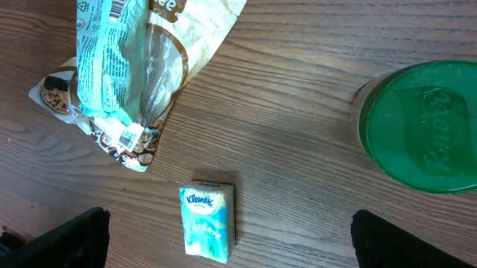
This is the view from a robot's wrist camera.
1. The round green lid stays put while the Kleenex pack is moved to it. Is that move closer to the camera or farther from the camera?
Closer
2. Is the Kleenex pack found to the left or right of the snack bags at <127, 74> in this wrist-cam image?
Right
3. For the round green lid to end up horizontally centred in the image, which way sideways does it need to move?
Left
4. Using the round green lid as the baseline, is the snack bags at <127, 74> farther from the camera or closer to it?
Farther
5. Answer up or down. In the frame, which way is the round green lid from the snack bags at <127, 74>?
Down
